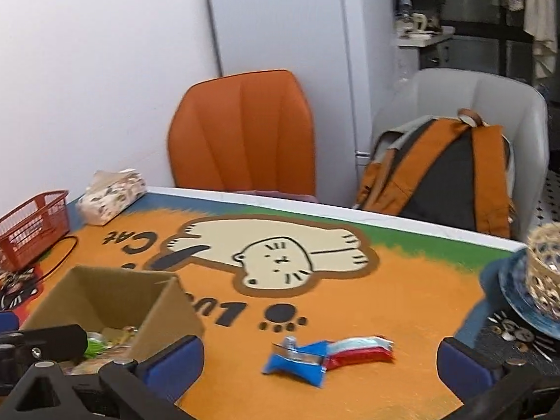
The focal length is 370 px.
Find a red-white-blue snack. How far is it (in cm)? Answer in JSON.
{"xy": [350, 351], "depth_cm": 33.7}
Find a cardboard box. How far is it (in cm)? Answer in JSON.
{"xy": [96, 298], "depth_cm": 36.6}
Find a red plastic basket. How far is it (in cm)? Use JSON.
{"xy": [33, 227], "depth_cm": 54.7}
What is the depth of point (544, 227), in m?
0.362
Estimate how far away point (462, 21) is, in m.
2.461
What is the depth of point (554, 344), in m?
0.323
